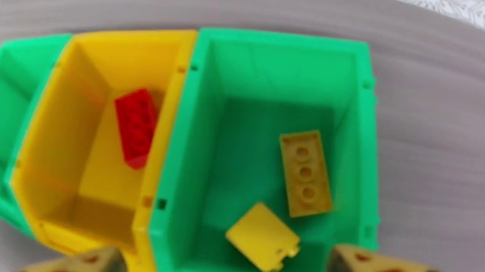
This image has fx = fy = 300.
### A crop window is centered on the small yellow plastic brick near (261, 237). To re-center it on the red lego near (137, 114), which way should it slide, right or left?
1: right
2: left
2

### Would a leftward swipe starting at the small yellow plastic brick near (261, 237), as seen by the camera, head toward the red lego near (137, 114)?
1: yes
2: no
1

